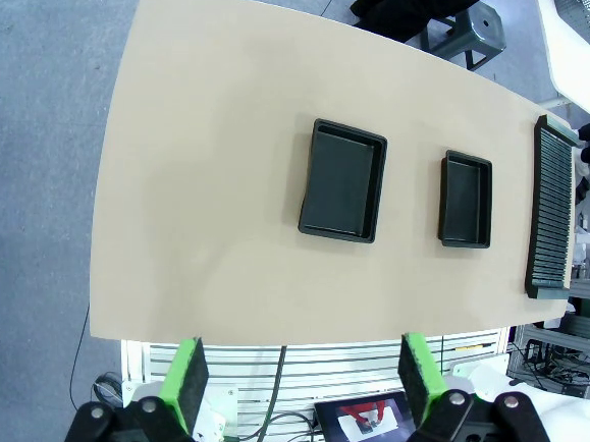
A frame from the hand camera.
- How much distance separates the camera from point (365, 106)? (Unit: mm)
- 645 mm.
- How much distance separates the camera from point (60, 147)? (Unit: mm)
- 1220 mm.
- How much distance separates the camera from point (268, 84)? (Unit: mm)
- 586 mm.
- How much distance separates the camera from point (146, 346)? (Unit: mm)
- 650 mm.
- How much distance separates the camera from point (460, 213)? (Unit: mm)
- 715 mm.
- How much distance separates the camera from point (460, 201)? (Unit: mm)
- 715 mm.
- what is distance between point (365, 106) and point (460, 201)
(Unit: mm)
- 283 mm.
